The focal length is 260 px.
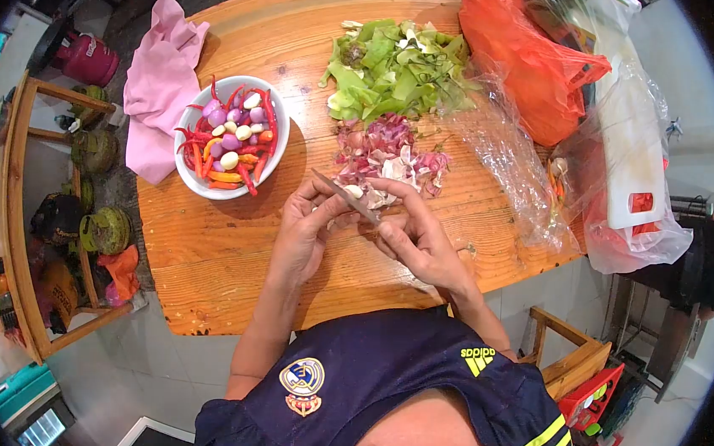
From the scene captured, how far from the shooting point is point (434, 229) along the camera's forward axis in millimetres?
253

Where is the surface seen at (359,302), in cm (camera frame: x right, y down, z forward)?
(0.4, 11.0, 34.8)

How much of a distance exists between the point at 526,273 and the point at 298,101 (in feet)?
1.447

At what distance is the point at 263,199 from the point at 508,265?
15.03 inches

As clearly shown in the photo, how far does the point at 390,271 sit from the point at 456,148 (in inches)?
7.71

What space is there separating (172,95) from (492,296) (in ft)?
4.611

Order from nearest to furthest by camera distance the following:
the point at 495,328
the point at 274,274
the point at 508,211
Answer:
the point at 274,274
the point at 495,328
the point at 508,211

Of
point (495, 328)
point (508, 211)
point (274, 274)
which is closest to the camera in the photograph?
point (274, 274)

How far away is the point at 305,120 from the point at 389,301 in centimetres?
27.3

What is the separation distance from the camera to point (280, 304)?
0.275m

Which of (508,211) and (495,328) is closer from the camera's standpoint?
(495,328)

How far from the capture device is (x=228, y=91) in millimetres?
265

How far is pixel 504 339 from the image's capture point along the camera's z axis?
0.311 meters

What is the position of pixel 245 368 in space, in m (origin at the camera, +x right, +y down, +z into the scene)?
(-0.150, 0.199, 0.290)

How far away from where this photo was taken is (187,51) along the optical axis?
0.280 metres

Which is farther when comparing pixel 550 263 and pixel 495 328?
pixel 550 263

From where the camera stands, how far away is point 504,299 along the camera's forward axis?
117.8 cm

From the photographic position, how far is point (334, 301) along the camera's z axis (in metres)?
0.345

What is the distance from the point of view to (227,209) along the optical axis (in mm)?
331

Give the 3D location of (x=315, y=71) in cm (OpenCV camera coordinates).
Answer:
(-5.6, -21.7, 32.2)

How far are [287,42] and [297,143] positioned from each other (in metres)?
0.175

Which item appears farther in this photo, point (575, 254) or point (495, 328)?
point (575, 254)

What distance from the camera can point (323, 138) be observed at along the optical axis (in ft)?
1.082
